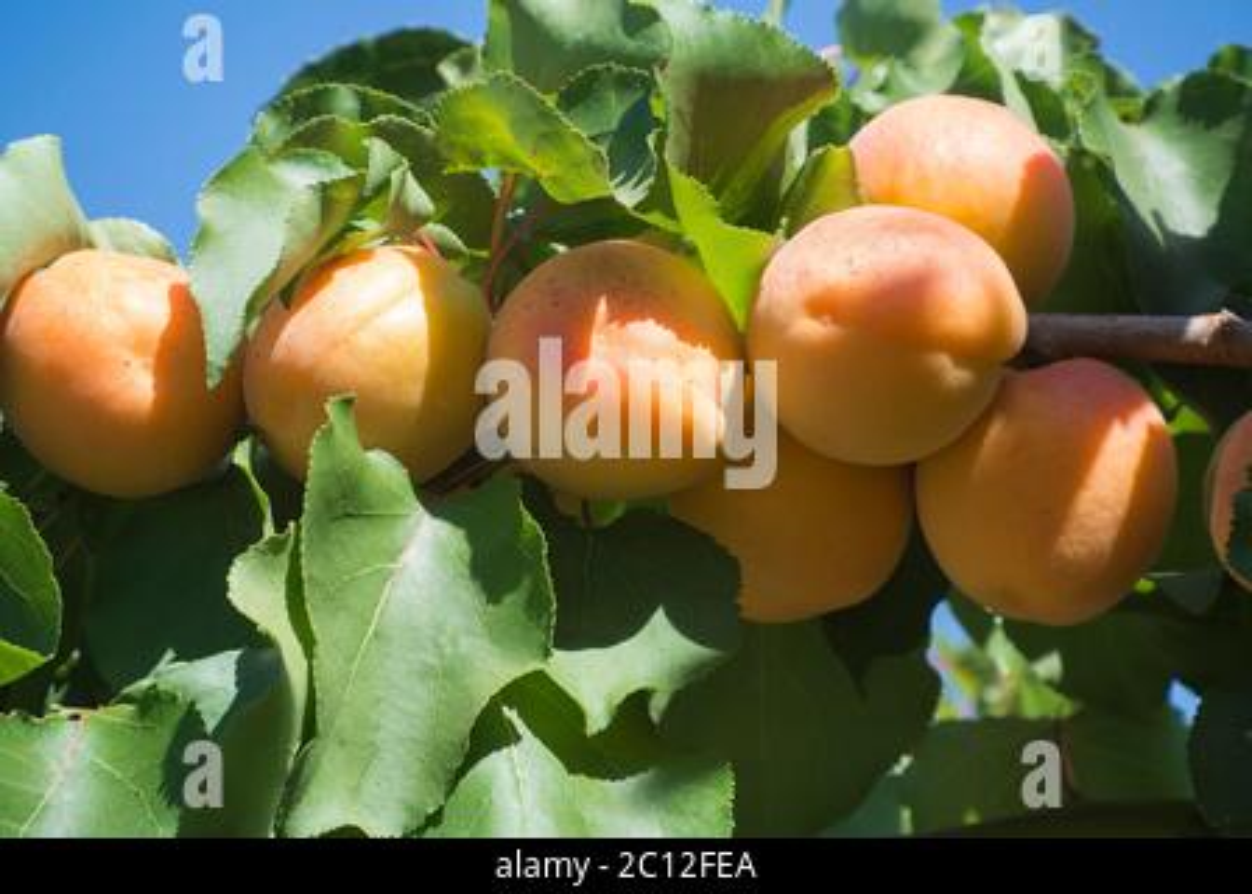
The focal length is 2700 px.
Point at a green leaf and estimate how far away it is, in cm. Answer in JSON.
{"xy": [403, 632], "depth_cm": 47.8}
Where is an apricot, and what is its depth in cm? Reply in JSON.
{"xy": [884, 333], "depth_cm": 49.4}
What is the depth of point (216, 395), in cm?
53.1
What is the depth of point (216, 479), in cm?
54.6
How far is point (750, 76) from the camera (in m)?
0.52
